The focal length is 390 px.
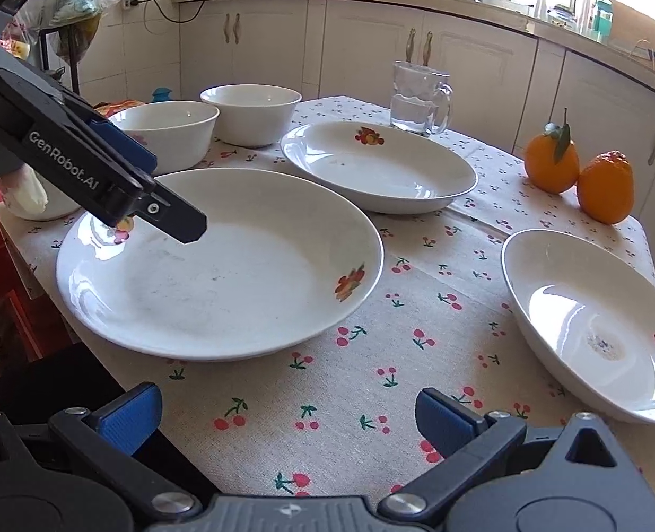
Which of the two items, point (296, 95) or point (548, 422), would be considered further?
point (296, 95)

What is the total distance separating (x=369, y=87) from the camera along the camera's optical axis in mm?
1308

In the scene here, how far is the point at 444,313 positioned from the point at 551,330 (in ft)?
0.253

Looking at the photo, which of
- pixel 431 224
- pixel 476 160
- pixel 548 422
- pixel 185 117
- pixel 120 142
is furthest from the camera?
pixel 476 160

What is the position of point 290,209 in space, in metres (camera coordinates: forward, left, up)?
(0.273, 0.025, 0.040)

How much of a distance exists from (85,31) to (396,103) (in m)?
1.169

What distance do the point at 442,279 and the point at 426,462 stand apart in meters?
0.139

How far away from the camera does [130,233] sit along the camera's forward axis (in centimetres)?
23.7

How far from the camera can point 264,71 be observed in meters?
1.515

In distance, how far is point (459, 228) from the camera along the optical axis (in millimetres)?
321

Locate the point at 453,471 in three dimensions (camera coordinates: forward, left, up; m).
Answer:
(0.065, -0.025, -0.038)

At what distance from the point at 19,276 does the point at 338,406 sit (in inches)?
15.75

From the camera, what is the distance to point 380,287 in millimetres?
245

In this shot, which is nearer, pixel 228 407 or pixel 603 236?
pixel 228 407

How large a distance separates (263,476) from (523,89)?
48.97 inches

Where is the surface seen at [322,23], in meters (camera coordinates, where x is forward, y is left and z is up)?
(1.269, -0.001, 0.903)

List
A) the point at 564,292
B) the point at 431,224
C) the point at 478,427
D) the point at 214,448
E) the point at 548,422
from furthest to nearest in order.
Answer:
the point at 431,224 > the point at 564,292 > the point at 548,422 > the point at 214,448 > the point at 478,427

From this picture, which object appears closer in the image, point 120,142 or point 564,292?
point 120,142

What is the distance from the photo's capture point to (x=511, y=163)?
518 mm

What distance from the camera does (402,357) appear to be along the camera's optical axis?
20.0 centimetres

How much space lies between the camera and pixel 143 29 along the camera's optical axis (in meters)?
1.471

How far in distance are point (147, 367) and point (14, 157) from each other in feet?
0.390

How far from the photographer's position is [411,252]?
284mm
